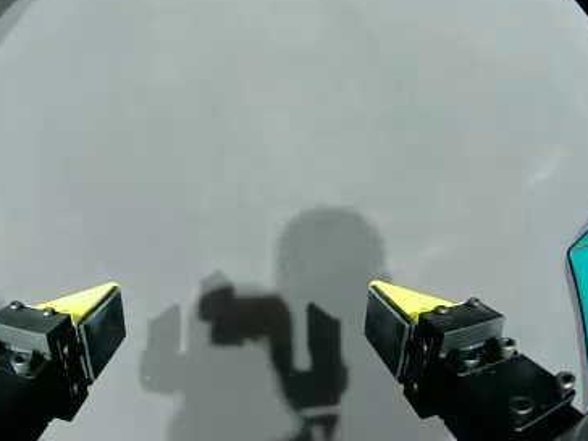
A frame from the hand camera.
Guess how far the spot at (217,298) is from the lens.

Looking through the camera, the spot at (217,298) is about 8.8 in away.

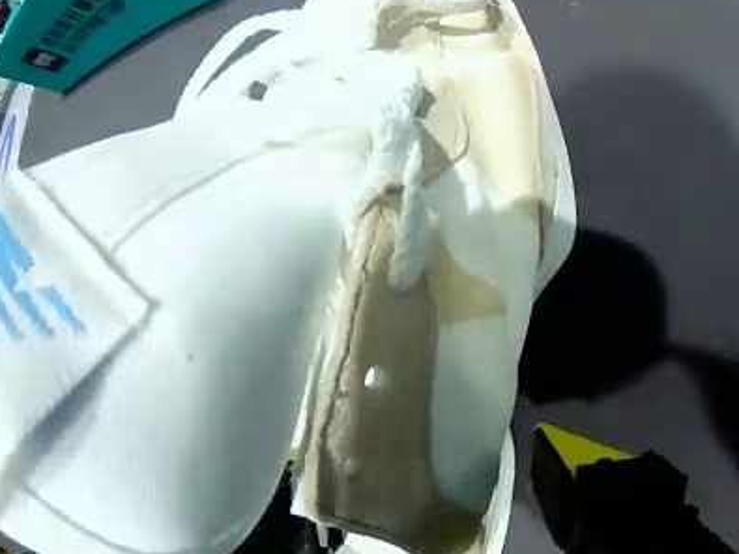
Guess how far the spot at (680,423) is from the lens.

Looking through the camera, the spot at (680,423) is about 4.6 in away.

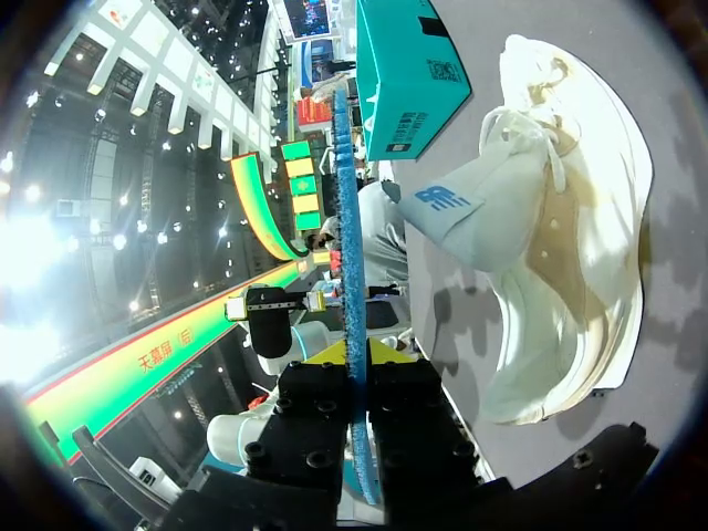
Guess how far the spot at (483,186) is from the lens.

Looking through the camera, the spot at (483,186) is about 3.7 in away.

